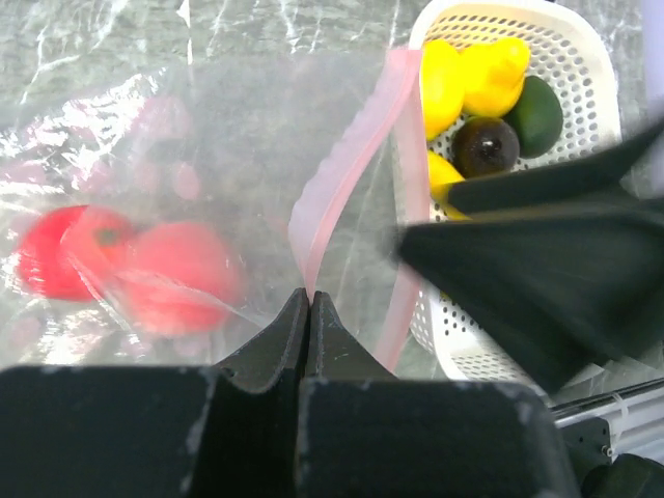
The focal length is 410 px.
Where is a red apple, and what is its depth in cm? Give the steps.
Position in the image: (52, 249)
Opposite edges: (47, 296), (92, 206)
Span in the image = sqrt((92 - 47)^2 + (296 - 206)^2) = 101 px
True span: about 7.2 cm
Depth = focal length * true span / span in the image = 410 * 7.2 / 101 = 29.2 cm
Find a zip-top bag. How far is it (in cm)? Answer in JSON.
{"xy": [208, 125], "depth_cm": 35.0}
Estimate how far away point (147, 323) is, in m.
0.320
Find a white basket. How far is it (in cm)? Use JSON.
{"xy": [581, 47], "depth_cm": 40.4}
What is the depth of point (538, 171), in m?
0.210
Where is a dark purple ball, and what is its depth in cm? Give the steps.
Position in the image: (486, 145)
Opposite edges: (451, 152), (518, 140)
Span in the image = sqrt((518 - 451)^2 + (152 - 140)^2) = 68 px
True span: about 6.4 cm
Depth = focal length * true span / span in the image = 410 * 6.4 / 68 = 38.6 cm
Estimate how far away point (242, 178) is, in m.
0.359
